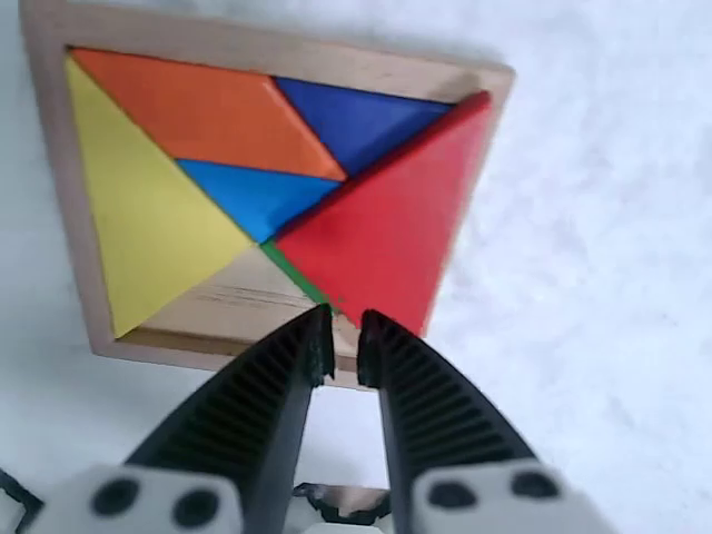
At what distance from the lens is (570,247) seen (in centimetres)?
16.4

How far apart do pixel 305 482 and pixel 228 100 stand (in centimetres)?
18.1

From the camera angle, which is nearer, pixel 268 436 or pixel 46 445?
pixel 268 436

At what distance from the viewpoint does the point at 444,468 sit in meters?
0.083

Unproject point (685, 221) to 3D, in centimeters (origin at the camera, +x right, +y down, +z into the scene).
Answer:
(9.9, -1.4, 15.7)

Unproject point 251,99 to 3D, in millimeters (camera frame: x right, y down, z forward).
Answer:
(-30, -44, 131)

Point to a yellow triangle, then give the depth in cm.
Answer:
(144, 213), 15.1 cm

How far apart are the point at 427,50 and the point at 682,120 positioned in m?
0.074

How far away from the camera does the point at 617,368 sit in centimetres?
19.2

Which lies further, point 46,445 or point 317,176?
point 46,445

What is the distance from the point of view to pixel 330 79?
0.425 ft

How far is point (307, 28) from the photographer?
5.10 inches

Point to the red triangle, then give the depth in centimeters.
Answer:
(384,221), 14.5 centimeters

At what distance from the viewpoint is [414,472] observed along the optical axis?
84 millimetres

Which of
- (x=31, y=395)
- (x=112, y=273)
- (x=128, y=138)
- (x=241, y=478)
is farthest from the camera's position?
(x=31, y=395)

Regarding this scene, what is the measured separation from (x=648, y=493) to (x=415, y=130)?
21.0 centimetres

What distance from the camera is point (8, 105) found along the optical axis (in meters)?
0.143

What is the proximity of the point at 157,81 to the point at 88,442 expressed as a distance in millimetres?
175

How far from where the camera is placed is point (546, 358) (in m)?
0.190
